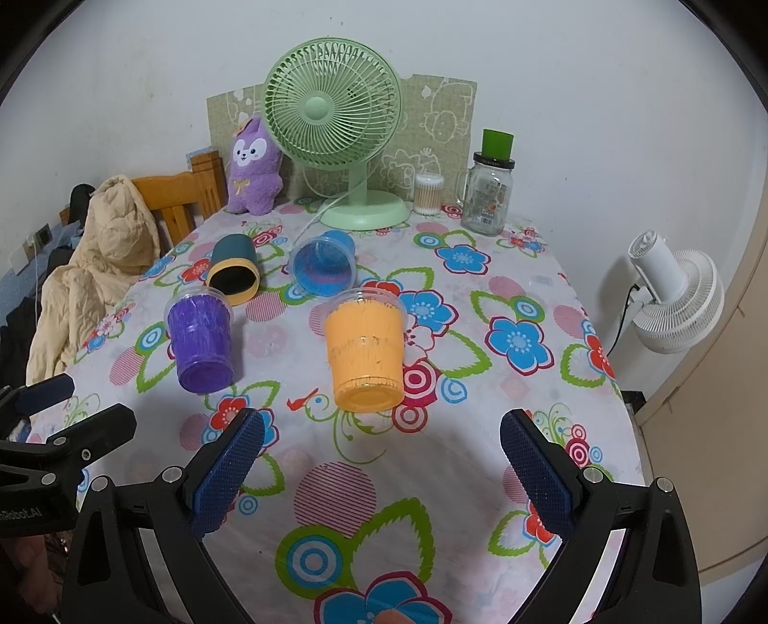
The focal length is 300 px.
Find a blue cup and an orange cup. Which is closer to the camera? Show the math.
Blue cup: pixel (324, 267), depth ~ 37.7 cm
Orange cup: pixel (365, 353), depth ~ 20.8 cm
Depths: 20.8 < 37.7
Closer: orange cup
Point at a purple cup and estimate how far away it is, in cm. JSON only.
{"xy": [203, 336], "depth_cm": 21.9}
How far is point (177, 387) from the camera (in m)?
0.241
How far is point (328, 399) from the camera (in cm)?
24.2
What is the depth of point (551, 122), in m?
0.420
